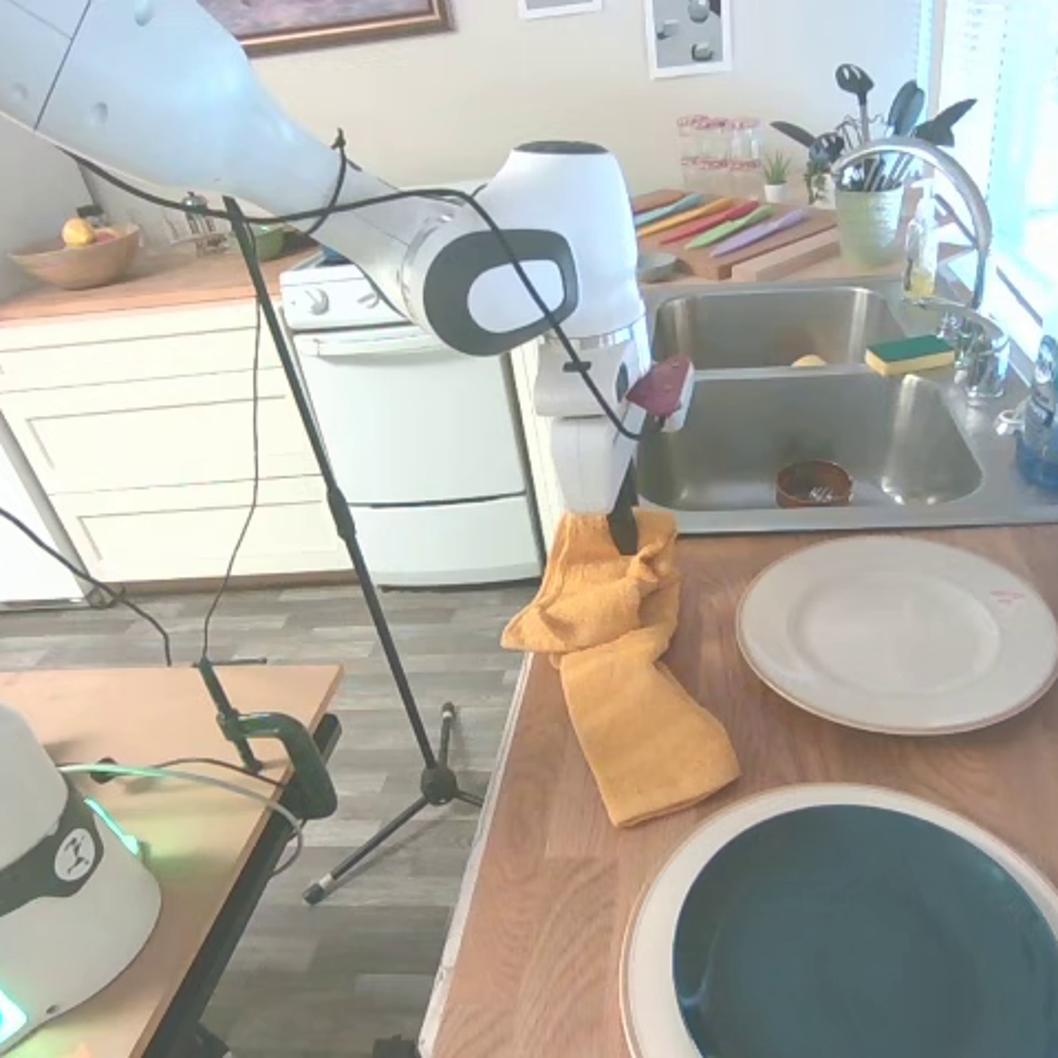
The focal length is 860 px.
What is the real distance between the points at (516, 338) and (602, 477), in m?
0.120
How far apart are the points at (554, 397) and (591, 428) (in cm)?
3.5
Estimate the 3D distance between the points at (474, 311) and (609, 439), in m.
0.133
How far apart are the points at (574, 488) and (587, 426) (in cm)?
5.0
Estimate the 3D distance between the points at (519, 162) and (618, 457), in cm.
22.6
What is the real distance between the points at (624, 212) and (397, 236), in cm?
16.8
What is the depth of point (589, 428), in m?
0.637
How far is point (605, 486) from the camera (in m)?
0.650
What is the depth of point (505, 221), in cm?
58.2
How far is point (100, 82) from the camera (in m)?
0.430
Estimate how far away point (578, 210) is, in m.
0.597
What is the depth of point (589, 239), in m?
0.608
